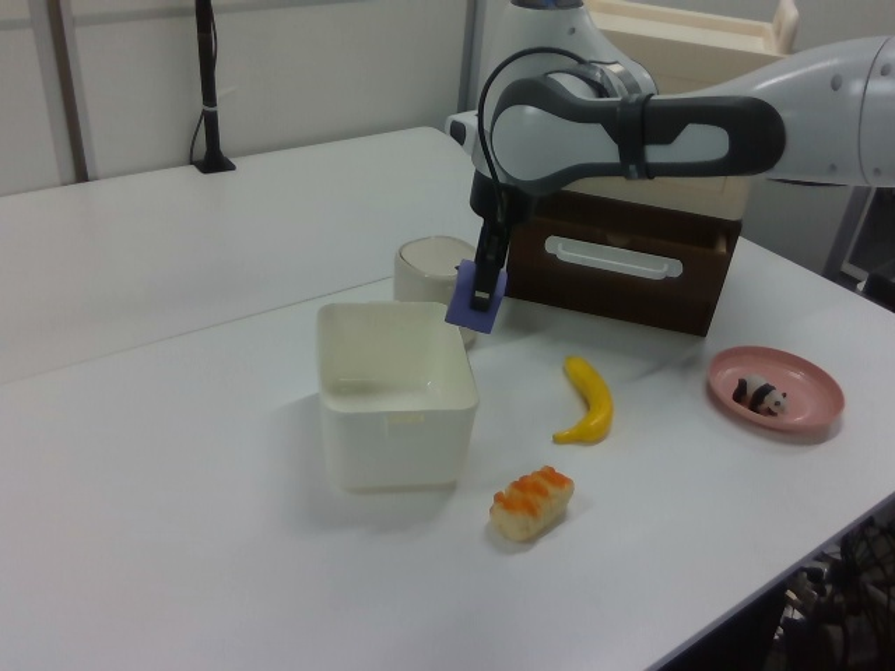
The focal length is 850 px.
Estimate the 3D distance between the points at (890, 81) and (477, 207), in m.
0.437
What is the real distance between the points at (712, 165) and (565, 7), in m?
0.239
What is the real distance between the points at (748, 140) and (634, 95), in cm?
16.7
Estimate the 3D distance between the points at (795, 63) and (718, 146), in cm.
8.1
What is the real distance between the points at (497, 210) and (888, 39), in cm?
41.0
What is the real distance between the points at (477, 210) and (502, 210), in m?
0.031
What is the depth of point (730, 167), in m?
0.648
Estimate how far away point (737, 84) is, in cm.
64.4
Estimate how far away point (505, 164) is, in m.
0.753
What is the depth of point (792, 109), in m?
0.621
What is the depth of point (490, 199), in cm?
91.2
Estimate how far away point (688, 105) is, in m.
0.649
